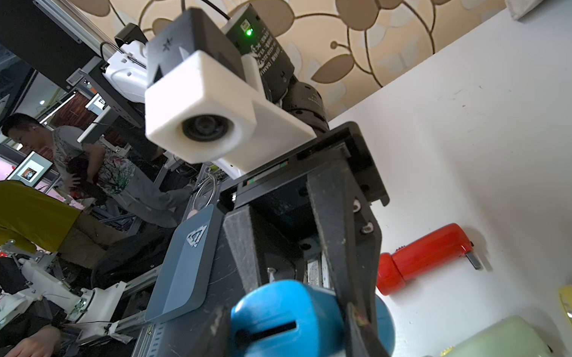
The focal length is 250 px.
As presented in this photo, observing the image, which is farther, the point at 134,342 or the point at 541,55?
the point at 134,342

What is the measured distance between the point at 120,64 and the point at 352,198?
0.34 m

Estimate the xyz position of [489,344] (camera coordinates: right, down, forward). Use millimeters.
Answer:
(185, 141, 231)

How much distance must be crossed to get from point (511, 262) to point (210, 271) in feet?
1.83

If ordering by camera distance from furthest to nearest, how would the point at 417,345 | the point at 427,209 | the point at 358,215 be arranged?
1. the point at 427,209
2. the point at 417,345
3. the point at 358,215

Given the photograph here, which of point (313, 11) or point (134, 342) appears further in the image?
point (134, 342)

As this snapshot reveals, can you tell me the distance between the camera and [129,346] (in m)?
0.69

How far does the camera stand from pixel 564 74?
34.7cm

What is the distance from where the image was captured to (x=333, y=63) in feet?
2.02

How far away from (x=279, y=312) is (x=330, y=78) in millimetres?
630

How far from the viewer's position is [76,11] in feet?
1.82

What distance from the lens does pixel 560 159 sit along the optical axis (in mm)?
297

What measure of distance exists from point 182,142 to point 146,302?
767 mm

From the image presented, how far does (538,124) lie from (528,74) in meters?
0.10

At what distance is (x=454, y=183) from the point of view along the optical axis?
363 millimetres

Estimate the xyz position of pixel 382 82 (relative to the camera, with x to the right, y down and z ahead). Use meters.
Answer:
(0.245, -0.228, 0.646)

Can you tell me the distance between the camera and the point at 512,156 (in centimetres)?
33.2

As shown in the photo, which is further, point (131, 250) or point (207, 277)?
point (131, 250)

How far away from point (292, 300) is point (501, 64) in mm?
532

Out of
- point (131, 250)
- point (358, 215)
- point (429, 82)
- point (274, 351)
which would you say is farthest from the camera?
point (131, 250)

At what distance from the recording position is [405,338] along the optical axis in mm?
301

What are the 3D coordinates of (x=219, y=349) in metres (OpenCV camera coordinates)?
(-0.020, 0.047, 0.075)

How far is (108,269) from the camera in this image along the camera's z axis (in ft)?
3.10
